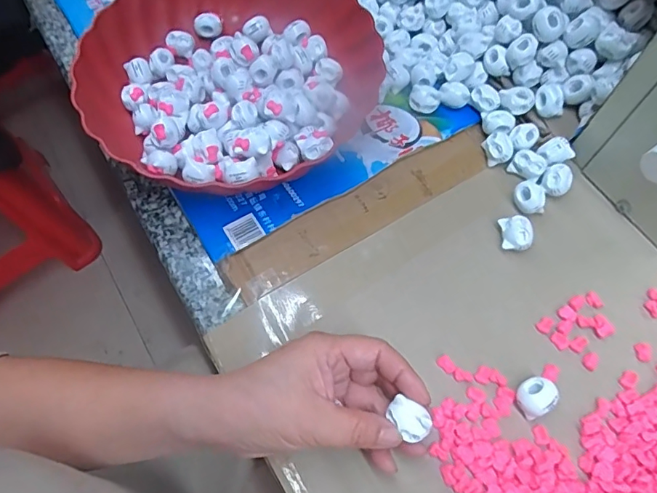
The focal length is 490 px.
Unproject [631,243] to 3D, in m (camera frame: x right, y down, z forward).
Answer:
(0.231, -0.002, 0.393)

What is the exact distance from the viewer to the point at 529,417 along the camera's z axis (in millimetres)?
326

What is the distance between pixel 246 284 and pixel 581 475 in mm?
247

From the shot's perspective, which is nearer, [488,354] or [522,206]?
[488,354]

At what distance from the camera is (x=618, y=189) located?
400mm

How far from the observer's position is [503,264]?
0.38 meters

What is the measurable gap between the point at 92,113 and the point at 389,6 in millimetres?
286

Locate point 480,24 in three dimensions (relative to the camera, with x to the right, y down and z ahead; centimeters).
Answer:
(13.3, -19.4, 44.1)

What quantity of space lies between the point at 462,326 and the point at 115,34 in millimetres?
371

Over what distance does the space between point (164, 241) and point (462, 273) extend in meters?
0.23

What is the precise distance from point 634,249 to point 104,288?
117.4cm

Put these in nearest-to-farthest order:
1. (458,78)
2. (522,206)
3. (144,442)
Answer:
(144,442) → (522,206) → (458,78)

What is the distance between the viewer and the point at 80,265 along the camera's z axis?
3.895 feet

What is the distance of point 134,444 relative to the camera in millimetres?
292

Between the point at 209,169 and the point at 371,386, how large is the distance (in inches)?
7.81

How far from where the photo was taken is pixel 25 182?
110.8 centimetres

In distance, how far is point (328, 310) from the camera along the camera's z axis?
36.1 cm

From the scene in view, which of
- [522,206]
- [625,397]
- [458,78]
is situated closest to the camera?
[625,397]

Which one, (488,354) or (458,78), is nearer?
(488,354)

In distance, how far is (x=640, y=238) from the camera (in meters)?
0.40

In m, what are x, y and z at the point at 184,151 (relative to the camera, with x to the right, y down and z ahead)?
(-0.113, -0.075, 0.382)

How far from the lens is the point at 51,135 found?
54.88 inches

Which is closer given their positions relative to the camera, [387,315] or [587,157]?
[387,315]
